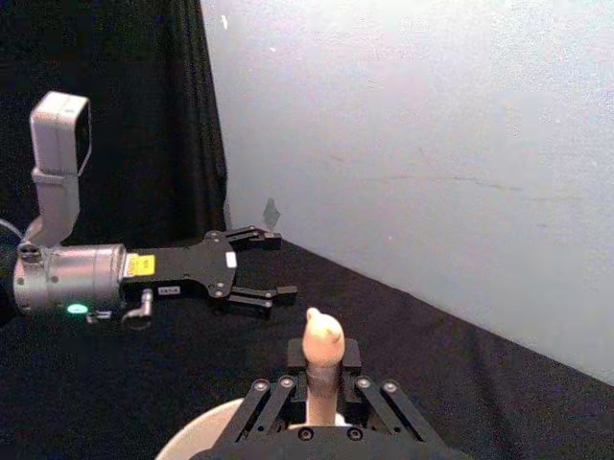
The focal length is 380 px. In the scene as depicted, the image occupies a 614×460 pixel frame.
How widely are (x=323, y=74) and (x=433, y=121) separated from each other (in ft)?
0.716

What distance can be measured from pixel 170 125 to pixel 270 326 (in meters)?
0.622

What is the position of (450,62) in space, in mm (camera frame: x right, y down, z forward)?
(167, -192, 429)

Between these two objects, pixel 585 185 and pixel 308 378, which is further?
pixel 585 185

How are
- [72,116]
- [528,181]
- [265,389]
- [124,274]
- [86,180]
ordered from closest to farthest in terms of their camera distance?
[265,389]
[72,116]
[124,274]
[528,181]
[86,180]

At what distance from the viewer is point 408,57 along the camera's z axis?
47.1 centimetres

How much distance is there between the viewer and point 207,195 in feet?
3.124

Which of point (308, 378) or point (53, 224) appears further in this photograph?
point (53, 224)

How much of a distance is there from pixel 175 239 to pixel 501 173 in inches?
30.76

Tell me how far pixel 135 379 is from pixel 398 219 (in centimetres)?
38.7

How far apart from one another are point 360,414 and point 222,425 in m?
0.162

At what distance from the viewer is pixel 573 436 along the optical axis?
1.002ft

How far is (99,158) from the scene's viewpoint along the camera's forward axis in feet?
2.699

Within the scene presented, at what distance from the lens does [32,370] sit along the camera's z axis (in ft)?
1.345

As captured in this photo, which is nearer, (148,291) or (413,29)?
(148,291)

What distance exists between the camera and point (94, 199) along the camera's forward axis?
0.832 m

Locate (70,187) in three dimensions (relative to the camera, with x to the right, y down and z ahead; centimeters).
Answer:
(-16.3, -3.0, 26.1)

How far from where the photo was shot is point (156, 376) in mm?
400

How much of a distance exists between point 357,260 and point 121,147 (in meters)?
0.592

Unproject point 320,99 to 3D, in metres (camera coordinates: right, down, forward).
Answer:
(0.027, -0.215, 0.617)

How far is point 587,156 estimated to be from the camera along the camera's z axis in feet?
1.131

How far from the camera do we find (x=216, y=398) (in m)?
0.367

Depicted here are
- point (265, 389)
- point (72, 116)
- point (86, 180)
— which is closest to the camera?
point (265, 389)
